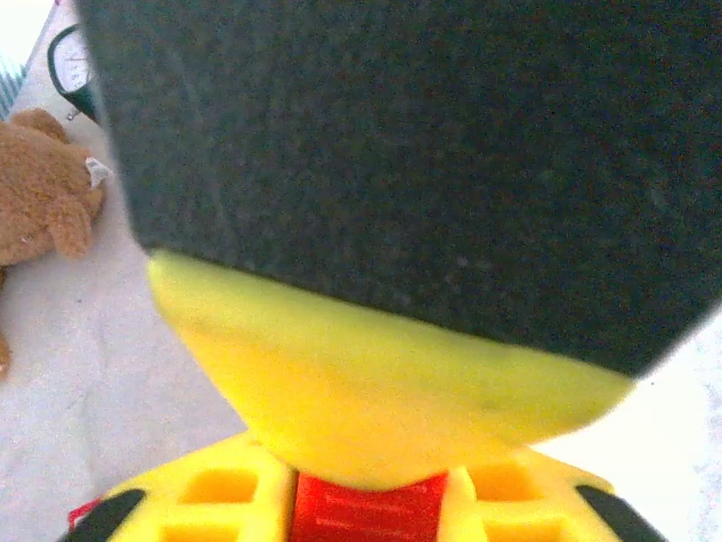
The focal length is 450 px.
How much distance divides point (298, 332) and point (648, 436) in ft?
0.839

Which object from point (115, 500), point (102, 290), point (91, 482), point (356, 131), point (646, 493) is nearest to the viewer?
point (356, 131)

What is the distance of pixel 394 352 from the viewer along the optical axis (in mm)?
36

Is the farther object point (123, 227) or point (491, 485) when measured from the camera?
point (123, 227)

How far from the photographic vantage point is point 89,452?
33.3 cm

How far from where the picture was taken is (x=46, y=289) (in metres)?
0.395

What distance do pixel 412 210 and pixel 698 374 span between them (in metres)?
0.264

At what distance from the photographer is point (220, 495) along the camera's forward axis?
65 millimetres

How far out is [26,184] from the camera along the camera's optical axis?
32.4 centimetres

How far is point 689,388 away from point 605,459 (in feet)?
0.181

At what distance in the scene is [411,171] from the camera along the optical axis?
0.030m

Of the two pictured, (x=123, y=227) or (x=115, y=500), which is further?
(x=123, y=227)

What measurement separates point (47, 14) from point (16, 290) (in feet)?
1.134

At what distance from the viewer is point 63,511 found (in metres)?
0.326

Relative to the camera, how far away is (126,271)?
37.1cm

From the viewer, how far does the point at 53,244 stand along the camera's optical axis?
1.211 feet

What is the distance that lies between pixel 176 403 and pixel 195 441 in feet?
0.105

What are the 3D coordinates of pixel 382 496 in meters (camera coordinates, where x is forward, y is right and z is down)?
(0.060, 0.003, 0.030)

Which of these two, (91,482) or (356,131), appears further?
(91,482)

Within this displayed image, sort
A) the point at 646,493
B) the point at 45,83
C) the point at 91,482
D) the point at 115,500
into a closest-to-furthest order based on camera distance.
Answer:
1. the point at 115,500
2. the point at 646,493
3. the point at 91,482
4. the point at 45,83

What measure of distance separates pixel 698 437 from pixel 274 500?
0.800ft

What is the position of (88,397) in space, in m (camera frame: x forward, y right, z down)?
(0.347, -0.216, 0.100)

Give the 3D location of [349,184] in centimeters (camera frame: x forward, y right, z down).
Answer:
(3.0, -0.1, -0.6)
